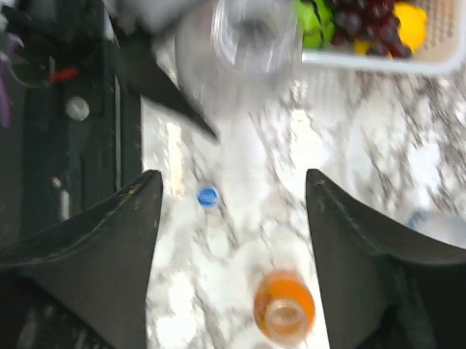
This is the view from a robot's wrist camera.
1. Tool tip moves 6cm along its heading. Still short of the short orange bottle afterwards? (Y/N)
N
2. Tool tip moves 10cm along its heading. Still short of the blue cap seen at (208, 197) afterwards? (Y/N)
Y
3. How far do I shift left or right to line up with the blue cap seen at (208, 197)? [centimetres] Reply in plain English.
Around 4.2cm left.
4. To get my fingers lined up with the short orange bottle, which way and how far do I move sideways? [centimetres] Reply in plain English.
That's 3.9cm right.
